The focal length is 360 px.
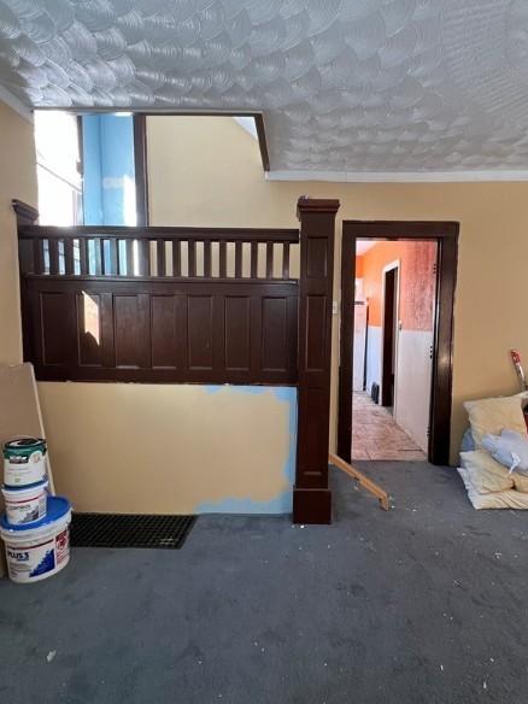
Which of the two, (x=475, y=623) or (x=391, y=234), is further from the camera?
(x=391, y=234)

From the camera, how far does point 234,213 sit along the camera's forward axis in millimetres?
3031

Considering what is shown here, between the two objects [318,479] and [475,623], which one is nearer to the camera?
[475,623]

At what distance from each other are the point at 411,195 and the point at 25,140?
2.69m

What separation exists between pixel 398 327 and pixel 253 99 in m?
3.09

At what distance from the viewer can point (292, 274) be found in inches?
117

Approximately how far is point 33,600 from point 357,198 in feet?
10.6

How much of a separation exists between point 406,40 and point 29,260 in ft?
7.60

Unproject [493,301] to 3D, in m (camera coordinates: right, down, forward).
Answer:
(1.95, -0.42, 2.89)

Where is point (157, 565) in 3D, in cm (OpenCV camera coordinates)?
(-53, 108, 183)

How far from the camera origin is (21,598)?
1.66 m

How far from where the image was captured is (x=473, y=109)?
1.96 meters

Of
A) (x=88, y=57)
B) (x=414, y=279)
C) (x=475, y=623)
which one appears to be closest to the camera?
(x=475, y=623)

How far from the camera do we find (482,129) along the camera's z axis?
2.17m

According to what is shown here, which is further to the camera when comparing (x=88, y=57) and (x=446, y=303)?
(x=446, y=303)

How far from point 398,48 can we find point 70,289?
2.15 meters

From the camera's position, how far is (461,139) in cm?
230

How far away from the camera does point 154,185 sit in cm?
316

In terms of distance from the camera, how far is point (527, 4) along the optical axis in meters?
1.30

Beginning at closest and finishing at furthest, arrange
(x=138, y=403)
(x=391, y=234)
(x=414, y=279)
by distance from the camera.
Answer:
1. (x=138, y=403)
2. (x=391, y=234)
3. (x=414, y=279)

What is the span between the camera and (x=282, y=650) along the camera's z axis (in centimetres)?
132

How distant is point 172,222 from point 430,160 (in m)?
2.11

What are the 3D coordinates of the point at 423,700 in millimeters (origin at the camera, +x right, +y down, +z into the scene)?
(527, 1145, 1121)
